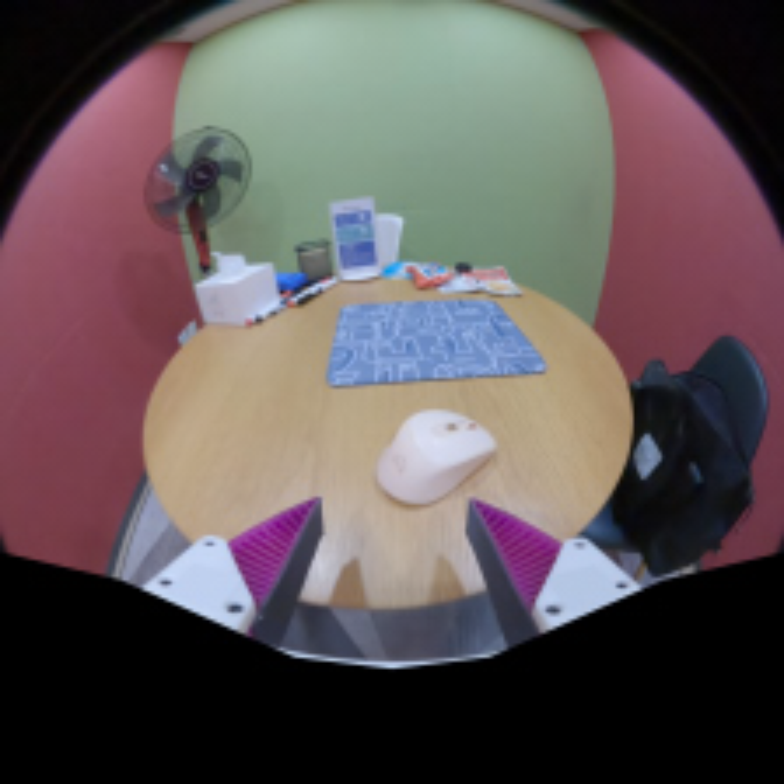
(1) Point to a fan, then give the depth in centimeters.
Solution: x=204, y=176, 69.9 cm
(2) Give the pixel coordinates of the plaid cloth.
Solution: There isn't a plaid cloth in this view.
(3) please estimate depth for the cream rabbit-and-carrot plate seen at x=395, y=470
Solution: I'd need a view that shows the cream rabbit-and-carrot plate, and this one doesn't.
(4) open gripper how much for the white mouse?
Solution: Looks like 9.6 cm.
(5) Is there a blue patterned mat in view?
Solution: Yes.
(6) At which pixel can you see a round wooden worktop, and how far away, in centimeters?
Solution: x=246, y=421, 33.3 cm
